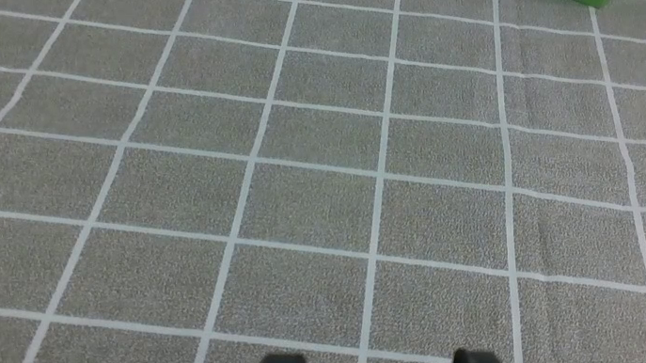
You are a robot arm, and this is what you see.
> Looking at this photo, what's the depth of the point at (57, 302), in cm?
26.5 cm
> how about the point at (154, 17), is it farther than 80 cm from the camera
Nope
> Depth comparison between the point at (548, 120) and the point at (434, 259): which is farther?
The point at (548, 120)
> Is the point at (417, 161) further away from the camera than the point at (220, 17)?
Nope
